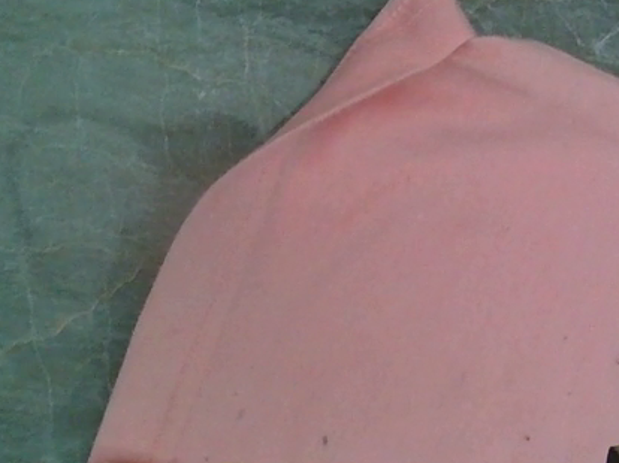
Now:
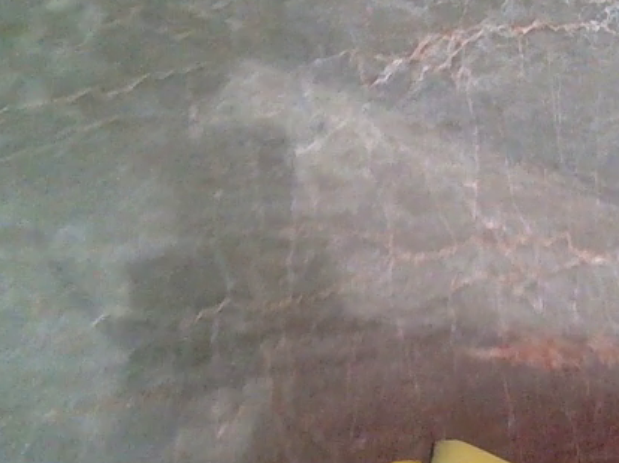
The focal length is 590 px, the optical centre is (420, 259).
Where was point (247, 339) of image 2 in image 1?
[227, 11]
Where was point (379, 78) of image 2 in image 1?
out of view
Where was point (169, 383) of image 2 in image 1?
[156, 39]
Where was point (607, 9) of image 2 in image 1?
out of view
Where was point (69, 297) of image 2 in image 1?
out of view
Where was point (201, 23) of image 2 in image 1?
out of view
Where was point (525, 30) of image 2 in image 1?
out of view
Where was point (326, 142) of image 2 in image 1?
out of view
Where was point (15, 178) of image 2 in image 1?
out of view
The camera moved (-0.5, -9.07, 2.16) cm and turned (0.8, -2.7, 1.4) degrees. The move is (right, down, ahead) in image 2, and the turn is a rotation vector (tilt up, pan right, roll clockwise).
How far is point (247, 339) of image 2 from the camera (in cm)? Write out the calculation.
Same point in image 1: (227, 11)
Lens distortion: small
Without the rotation = (227, 11) rotated by (-0.8, 2.7, -1.4) degrees = (253, 28)
Parallax in y = 28 - 339 = -311 px
Pixels from centre = 28 - 259 = -231 px
Depth = (focal length · move down - pixels from centre · move ahead) / parallax = (590 · (-9.07) - (-231) · 2.16) / (-311) = (-5351.3 - (-498.96)) / (-311) = -4852.34 / (-311) = 15.6 cm
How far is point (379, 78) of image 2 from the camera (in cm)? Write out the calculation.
Same point in image 1: out of view, so can't triangulate
Depth ≈ 15.4 cm
